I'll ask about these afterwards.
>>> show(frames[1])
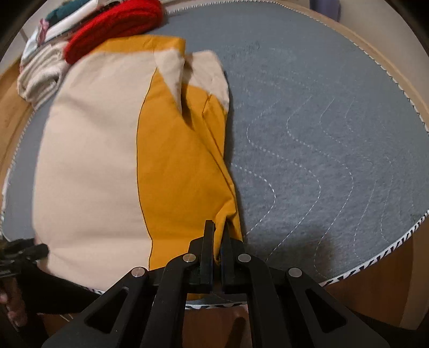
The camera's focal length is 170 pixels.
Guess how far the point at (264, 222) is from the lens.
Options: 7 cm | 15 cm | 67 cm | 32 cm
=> 15 cm
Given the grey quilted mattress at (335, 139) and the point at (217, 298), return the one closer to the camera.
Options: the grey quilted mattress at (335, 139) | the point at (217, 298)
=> the point at (217, 298)
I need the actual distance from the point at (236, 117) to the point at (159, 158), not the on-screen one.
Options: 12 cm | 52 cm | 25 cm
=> 12 cm
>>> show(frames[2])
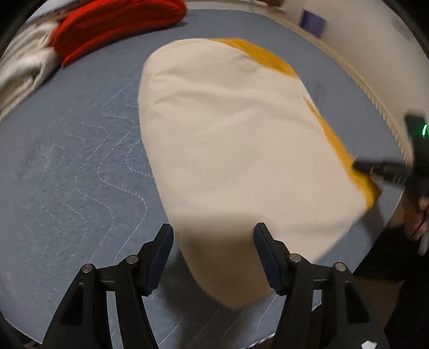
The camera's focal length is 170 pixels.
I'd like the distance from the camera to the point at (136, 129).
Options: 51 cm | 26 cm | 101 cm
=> 26 cm
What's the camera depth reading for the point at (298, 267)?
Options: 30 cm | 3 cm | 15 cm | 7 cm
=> 7 cm
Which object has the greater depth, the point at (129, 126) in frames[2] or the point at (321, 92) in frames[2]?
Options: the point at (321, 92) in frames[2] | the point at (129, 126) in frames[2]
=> the point at (321, 92) in frames[2]
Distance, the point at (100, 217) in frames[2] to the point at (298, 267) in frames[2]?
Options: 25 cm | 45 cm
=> 25 cm
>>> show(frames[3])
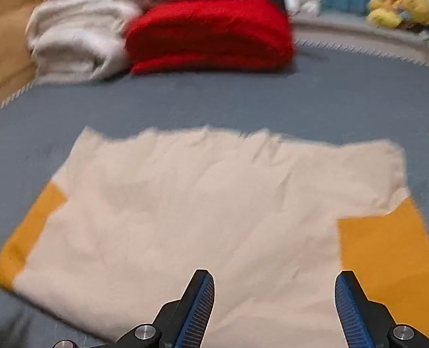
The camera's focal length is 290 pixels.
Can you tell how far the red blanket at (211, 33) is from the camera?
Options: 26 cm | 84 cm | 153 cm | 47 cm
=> 84 cm
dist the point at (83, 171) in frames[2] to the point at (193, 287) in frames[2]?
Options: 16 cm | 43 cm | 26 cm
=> 26 cm
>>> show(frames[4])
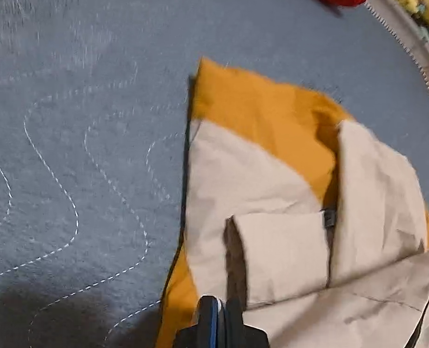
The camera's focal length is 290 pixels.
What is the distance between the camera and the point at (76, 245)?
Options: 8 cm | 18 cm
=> 18 cm
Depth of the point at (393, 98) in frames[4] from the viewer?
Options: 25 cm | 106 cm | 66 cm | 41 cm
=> 66 cm
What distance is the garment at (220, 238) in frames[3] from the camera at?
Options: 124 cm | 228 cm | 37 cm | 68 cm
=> 37 cm
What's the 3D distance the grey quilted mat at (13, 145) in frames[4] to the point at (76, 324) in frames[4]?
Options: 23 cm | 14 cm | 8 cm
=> 14 cm
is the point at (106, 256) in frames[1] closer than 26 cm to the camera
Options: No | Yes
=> Yes
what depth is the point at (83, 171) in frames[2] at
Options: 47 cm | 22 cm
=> 22 cm
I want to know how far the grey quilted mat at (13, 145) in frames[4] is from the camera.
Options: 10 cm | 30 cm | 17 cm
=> 17 cm
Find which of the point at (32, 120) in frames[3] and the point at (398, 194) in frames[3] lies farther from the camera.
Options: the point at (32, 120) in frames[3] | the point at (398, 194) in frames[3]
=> the point at (32, 120) in frames[3]
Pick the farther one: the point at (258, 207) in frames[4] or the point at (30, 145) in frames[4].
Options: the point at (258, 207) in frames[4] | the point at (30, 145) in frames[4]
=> the point at (258, 207) in frames[4]
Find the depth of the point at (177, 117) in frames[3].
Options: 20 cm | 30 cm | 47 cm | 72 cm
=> 72 cm
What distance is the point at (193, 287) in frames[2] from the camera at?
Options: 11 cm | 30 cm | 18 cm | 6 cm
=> 18 cm
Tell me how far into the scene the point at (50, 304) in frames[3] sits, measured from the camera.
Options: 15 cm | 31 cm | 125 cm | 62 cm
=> 31 cm
